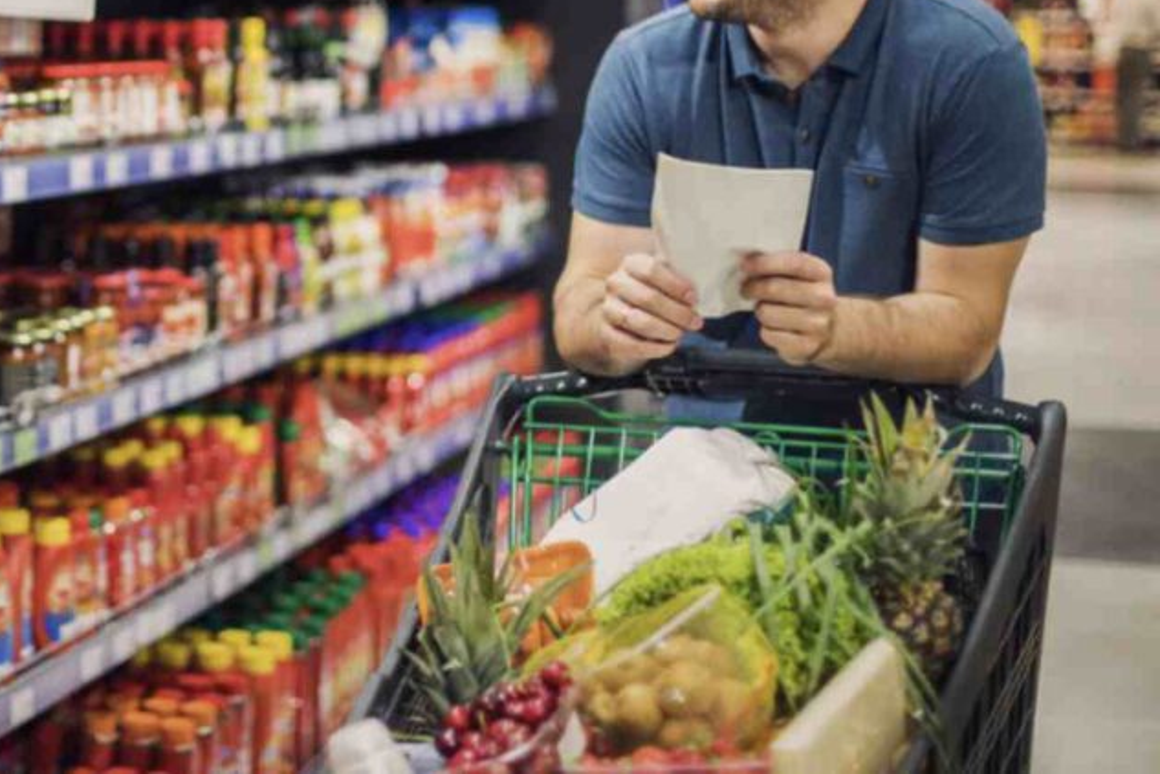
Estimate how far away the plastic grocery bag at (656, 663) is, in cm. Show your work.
Opposite edges: (565, 662), (776, 662)
True size ≈ 17.2 cm
Apparent size = 776 - 565 = 211 px
Focal length ≈ 2150 px
Distance from the camera = focal length * true size / apparent size = 2150 * 17.2 / 211 = 175.3 cm
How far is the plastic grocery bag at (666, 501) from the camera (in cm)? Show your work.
Opposite edges: (543, 546), (755, 441)
True size ≈ 23.9 cm
Apparent size = sqrt((755 - 543)^2 + (546 - 441)^2) = 237 px
Distance from the camera = focal length * true size / apparent size = 2150 * 23.9 / 237 = 216.8 cm
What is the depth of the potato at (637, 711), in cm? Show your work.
Opposite edges: (640, 682), (641, 740)
True size ≈ 4.6 cm
Apparent size = sqrt((641 - 640)^2 + (740 - 682)^2) = 58 px
Distance from the camera = focal length * true size / apparent size = 2150 * 4.6 / 58 = 170.5 cm
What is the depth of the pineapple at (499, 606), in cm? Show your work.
Opposite edges: (419, 700), (586, 550)
True size ≈ 19.0 cm
Apparent size = sqrt((586 - 419)^2 + (700 - 550)^2) = 224 px
Distance from the camera = focal length * true size / apparent size = 2150 * 19.0 / 224 = 182.4 cm
